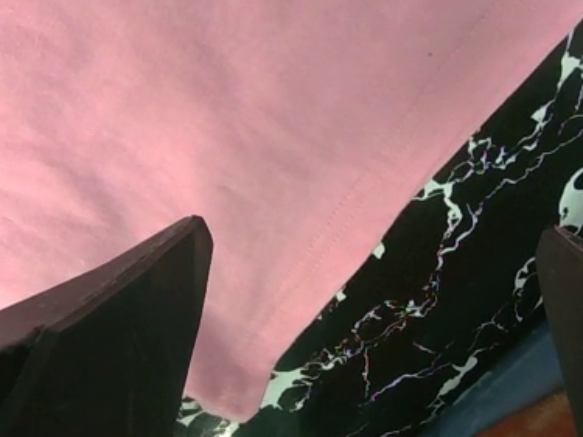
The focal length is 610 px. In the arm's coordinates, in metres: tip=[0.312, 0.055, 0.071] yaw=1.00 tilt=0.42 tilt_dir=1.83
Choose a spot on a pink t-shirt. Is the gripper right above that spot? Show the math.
Pink t-shirt: pixel (238, 3)
Going straight down, the gripper lands at: (313, 120)
Gap right in the picture: about -0.019 m
Gap up in the picture: about 0.041 m
Picture right, in the arm's axes = (cos(yaw), sin(yaw)) = (cos(1.00), sin(1.00)) = (0.540, 0.841)
Picture up, in the arm's axes = (-sin(yaw), cos(yaw)) = (-0.841, 0.540)
Move = gap right * picture right + gap up * picture up = -0.019 * (0.540, 0.841) + 0.041 * (-0.841, 0.540) = (-0.045, 0.006) m
Target = tip + move = (0.312, 0.055) + (-0.045, 0.006) = (0.267, 0.061) m
Distance to move = sqrt((-0.045)^2 + 0.006^2) = 0.045 m
Lined up (within 0.02 m)? 0.045 >= 0.02, so no
